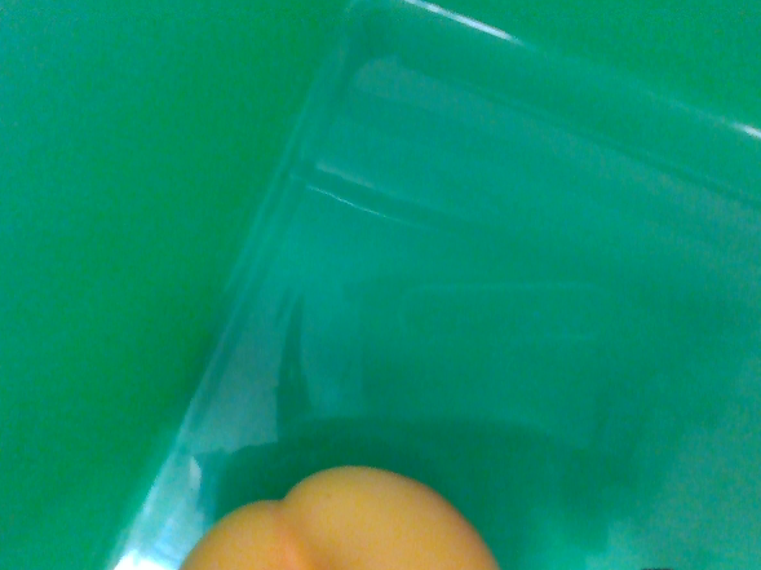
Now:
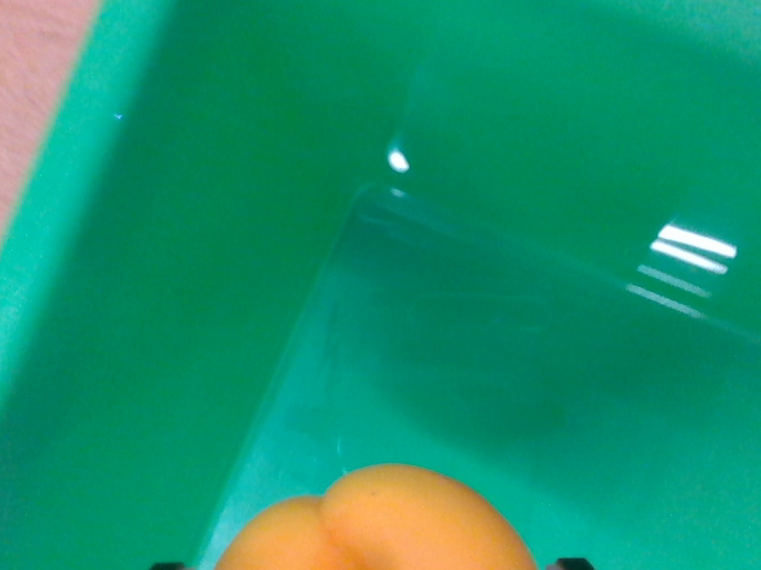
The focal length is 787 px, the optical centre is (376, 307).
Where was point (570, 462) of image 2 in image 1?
[666, 404]
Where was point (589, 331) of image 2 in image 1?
[696, 211]
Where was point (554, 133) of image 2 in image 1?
out of view
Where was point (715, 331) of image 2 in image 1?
out of view
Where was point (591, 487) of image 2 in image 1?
[697, 442]
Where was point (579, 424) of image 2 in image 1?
[680, 349]
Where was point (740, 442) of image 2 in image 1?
out of view
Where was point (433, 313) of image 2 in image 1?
[464, 188]
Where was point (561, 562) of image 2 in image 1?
on the gripper
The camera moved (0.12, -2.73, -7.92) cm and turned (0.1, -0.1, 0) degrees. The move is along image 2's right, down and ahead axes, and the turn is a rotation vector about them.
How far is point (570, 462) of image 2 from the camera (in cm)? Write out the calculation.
Same point in image 1: (666, 404)
Lens distortion: small
With the camera's turn undone = (666, 404) rotated by (-0.1, 0.1, 0) degrees = (668, 405)
Disparity in x = 668 − 570 = 98 px
Pixels from centre = 668 − 376 = 292 px
Depth = (focal length × move right − pixels from centre × move ahead) / disparity = (787 × 0.12 − 292 × (-7.92)) / 98 = (94.44 − (-2312.64)) / 98 = 2407.08 / 98 = 24.6 cm
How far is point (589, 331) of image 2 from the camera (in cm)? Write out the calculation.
Same point in image 1: (696, 211)
Lens distortion: small
With the camera's turn undone = (696, 211) rotated by (-0.1, 0.1, 0) degrees = (698, 212)
Disparity in y = 212 − 331 = -119 px
Pixels from centre = 212 − 307 = -95 px
Depth = (focal length × move down − pixels from centre × move ahead) / disparity = (787 × (-2.73) − (-95) × (-7.92)) / (-119) = (-2148.51 − 752.4) / (-119) = -2900.91 / (-119) = 24.4 cm
